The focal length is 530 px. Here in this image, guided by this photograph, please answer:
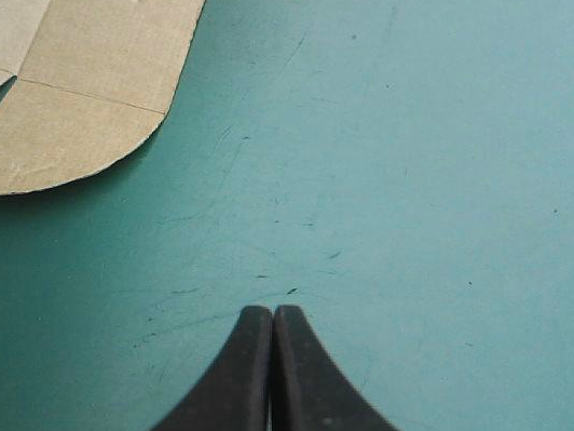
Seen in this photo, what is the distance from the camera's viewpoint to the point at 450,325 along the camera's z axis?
30.8 centimetres

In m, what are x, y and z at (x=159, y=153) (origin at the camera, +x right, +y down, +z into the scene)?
(-0.079, -0.038, 0.327)

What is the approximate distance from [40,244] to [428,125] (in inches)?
9.80

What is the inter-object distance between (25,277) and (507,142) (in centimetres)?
30.4

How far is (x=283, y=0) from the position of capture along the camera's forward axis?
14.65 inches

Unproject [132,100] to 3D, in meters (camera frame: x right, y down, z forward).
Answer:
(-0.098, -0.073, 0.335)

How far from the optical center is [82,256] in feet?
0.994

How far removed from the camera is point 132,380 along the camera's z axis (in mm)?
285

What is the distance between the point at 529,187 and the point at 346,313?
14.2 cm

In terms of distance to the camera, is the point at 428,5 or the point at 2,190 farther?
the point at 428,5

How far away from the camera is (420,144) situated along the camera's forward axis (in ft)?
1.127

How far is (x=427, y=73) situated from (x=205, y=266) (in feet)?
0.642

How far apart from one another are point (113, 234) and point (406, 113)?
199 millimetres

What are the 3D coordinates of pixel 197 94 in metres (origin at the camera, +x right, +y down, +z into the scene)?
(-0.058, -0.078, 0.342)

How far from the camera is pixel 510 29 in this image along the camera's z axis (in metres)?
0.378

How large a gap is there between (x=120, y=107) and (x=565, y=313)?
0.957 feet

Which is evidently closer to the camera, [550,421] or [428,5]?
[550,421]

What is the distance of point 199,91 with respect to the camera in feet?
1.127

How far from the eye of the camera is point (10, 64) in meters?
0.337

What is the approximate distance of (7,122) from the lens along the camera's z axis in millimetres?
320
